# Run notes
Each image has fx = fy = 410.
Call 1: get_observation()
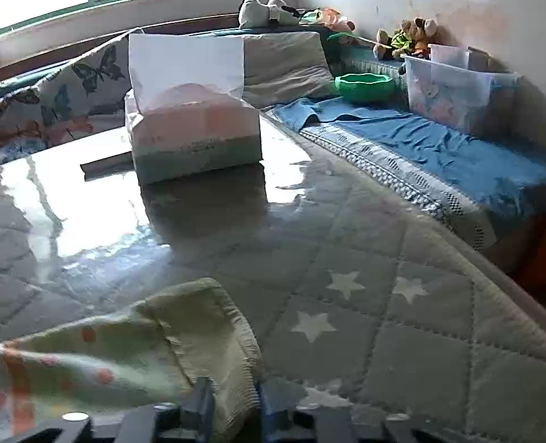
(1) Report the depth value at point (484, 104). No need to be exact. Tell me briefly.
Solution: Looks like 1308 mm.
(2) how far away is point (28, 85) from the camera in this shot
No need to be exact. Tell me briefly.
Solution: Depth: 1639 mm.
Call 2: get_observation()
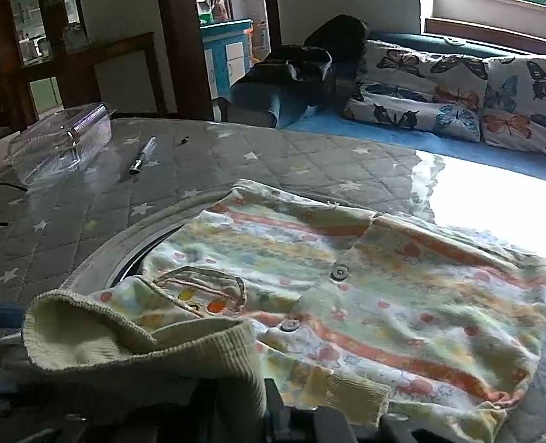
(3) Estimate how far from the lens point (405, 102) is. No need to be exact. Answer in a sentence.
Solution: I'd say 1654 mm.
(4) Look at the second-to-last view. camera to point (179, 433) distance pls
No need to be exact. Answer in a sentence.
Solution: I'd say 81 mm.
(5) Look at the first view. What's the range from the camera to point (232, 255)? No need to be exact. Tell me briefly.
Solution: Approximately 264 mm.
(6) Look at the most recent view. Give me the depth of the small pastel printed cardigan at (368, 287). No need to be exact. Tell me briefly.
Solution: Depth: 308 mm.
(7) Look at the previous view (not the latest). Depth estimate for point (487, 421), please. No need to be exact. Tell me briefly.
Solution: Close to 145 mm.
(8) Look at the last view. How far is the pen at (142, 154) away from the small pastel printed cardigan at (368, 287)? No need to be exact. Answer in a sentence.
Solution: It comes to 402 mm.
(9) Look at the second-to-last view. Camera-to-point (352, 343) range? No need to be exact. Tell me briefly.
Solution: 191 mm.
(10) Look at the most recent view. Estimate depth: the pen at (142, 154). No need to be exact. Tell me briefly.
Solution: Maybe 575 mm.
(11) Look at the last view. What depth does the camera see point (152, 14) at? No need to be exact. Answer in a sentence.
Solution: Its depth is about 2488 mm.
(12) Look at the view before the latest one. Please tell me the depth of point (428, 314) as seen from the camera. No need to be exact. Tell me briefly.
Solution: 207 mm from the camera.
